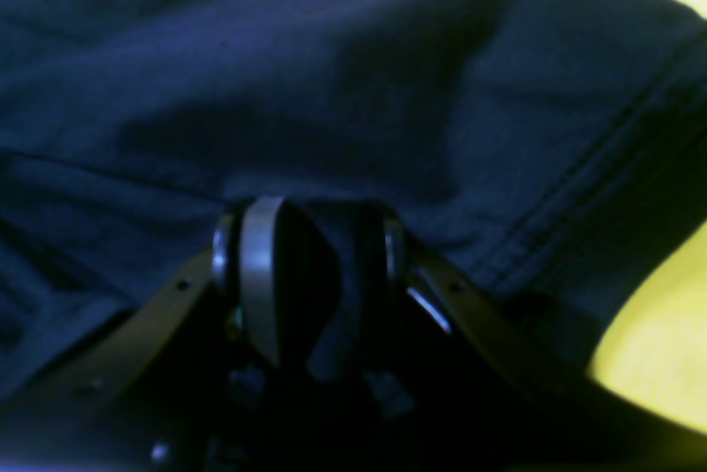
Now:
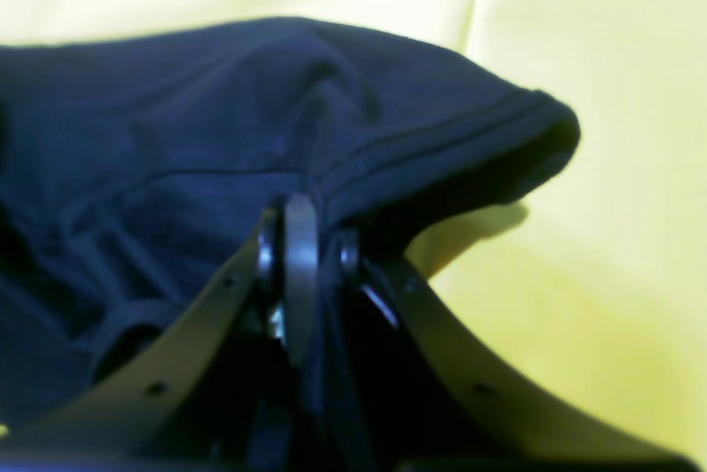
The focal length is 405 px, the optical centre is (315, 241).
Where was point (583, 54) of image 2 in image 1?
out of view
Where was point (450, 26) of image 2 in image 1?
out of view
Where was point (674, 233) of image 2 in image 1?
out of view
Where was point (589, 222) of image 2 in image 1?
out of view
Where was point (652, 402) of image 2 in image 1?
out of view
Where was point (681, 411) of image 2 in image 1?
out of view
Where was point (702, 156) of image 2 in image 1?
out of view
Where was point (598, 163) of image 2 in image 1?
out of view
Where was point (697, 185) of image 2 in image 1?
out of view
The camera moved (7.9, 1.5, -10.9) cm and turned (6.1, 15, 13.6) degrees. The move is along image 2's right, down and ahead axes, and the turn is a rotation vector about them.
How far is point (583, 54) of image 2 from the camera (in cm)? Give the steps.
In image 1: out of view, so can't triangulate
Estimated depth ≈ 24.9 cm
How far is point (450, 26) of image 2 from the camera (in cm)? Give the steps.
In image 1: out of view, so can't triangulate
Estimated depth ≈ 25.0 cm
